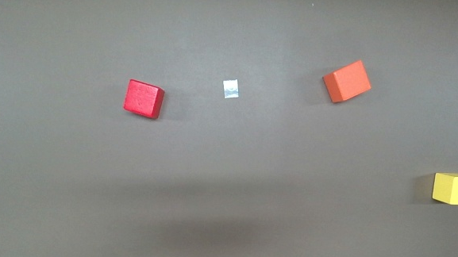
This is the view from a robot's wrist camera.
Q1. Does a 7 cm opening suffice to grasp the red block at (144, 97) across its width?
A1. Yes

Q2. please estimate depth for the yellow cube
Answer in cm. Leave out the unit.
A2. 53.0

